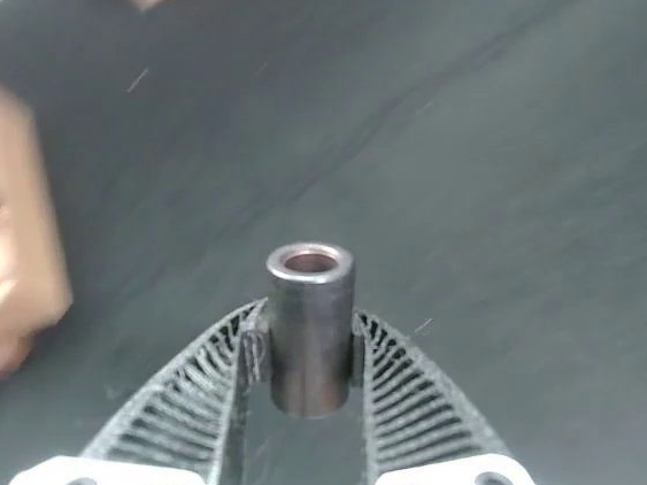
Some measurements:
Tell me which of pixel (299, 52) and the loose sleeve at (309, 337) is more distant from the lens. Pixel (299, 52) lies farther out.
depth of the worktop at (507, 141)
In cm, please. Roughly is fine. Depth: 29 centimeters.
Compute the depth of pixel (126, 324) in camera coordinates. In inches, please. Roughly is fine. Close to 12 inches.
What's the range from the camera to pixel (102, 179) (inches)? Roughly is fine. Its depth is about 14 inches.
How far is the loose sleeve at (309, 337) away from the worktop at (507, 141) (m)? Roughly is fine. ~0.21 meters
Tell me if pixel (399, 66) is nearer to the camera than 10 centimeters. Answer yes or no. no
